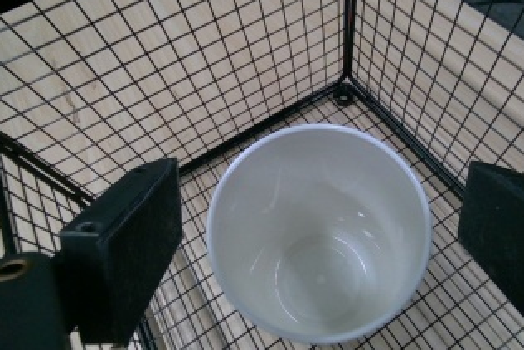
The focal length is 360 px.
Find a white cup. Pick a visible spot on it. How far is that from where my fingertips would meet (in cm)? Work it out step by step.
Where the fingertips would meet: pixel (313, 171), depth ≈ 11.2 cm
White cup: pixel (284, 194), depth ≈ 16.3 cm
Forward = object depth - fingertip depth = 16.3 - 11.2 = 5.1 cm
Right of the fingertips ≈ -0.9 cm
Down from the fingertips ≈ 1.3 cm
Distance = √(forward² + right² + down²) = √(5.1² + (-0.9)² + 1.3²) = 5.3 cm
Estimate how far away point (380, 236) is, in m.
0.163
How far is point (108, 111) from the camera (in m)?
0.300
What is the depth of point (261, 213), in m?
0.159
